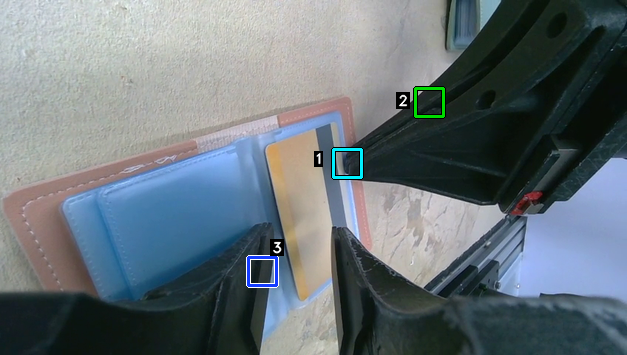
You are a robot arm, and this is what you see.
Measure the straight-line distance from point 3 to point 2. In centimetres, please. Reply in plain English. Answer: About 11.0 cm, straight-line.
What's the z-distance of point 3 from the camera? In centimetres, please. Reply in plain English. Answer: That's 12.7 cm.
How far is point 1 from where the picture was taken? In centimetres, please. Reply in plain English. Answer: Roughly 18.3 cm from the viewpoint.
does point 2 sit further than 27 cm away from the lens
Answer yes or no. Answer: no
